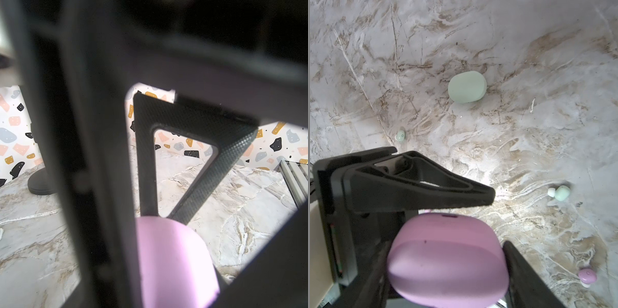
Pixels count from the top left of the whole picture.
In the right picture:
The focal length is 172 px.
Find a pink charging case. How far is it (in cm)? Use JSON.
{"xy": [447, 256], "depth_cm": 7.7}
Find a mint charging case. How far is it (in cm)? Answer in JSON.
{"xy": [467, 86], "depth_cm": 26.0}
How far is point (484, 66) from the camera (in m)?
0.268
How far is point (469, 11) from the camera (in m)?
0.264
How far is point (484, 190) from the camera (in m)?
0.102
